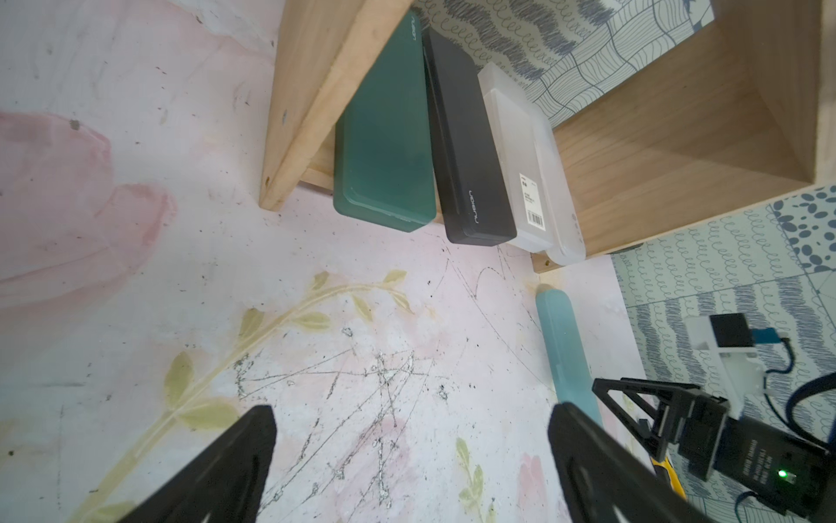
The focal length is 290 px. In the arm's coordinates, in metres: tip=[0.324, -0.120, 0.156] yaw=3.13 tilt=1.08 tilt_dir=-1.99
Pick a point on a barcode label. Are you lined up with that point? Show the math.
Barcode label: at (529, 186)
Where the gripper would land if lowered vertically: (289, 419)
Error right in the picture ≈ 0.185 m
Error up in the picture ≈ 0.206 m
Picture right, in the arm's axes = (cos(yaw), sin(yaw)) = (cos(3.13), sin(3.13)) = (-1.000, 0.012)
Picture up, in the arm's axes = (-sin(yaw), cos(yaw)) = (-0.012, -1.000)
Move = error right · picture right + error up · picture up = 0.185 · (-1.000, 0.012) + 0.206 · (-0.012, -1.000) = (-0.187, -0.204) m
New position = tip + move = (0.324, -0.120) + (-0.187, -0.204) = (0.137, -0.324) m
Length of the move = √((-0.187)² + (-0.204)²) = 0.277 m
Lined up (within 0.02 m)? 0.277 ≥ 0.02, so no
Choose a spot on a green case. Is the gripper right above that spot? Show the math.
Green case: at (384, 180)
Where the gripper would land if lowered vertically: (289, 419)
Error right in the picture ≈ 0.010 m
Error up in the picture ≈ 0.127 m
Picture right, in the arm's axes = (cos(yaw), sin(yaw)) = (cos(3.13), sin(3.13)) = (-1.000, 0.012)
Picture up, in the arm's axes = (-sin(yaw), cos(yaw)) = (-0.012, -1.000)
Move = error right · picture right + error up · picture up = 0.010 · (-1.000, 0.012) + 0.127 · (-0.012, -1.000) = (-0.012, -0.127) m
New position = tip + move = (0.324, -0.120) + (-0.012, -0.127) = (0.312, -0.247) m
Length of the move = √((-0.012)² + (-0.127)²) = 0.128 m
Lined up (within 0.02 m)? 0.128 ≥ 0.02, so no
